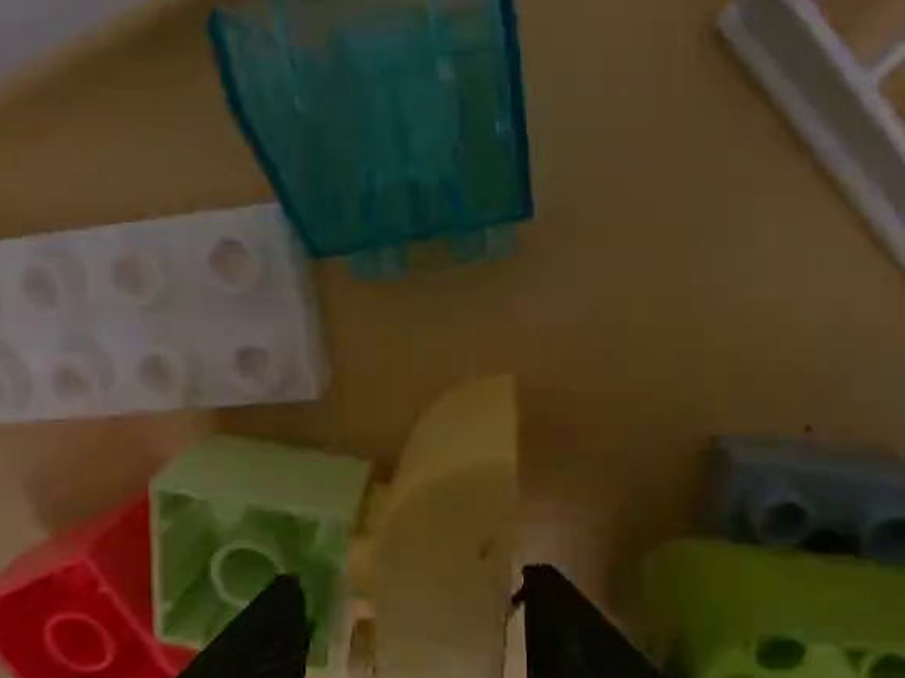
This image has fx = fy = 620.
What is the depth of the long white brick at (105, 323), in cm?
10.9
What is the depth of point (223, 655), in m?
0.07
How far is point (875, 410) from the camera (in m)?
0.10
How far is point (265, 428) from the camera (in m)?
0.12
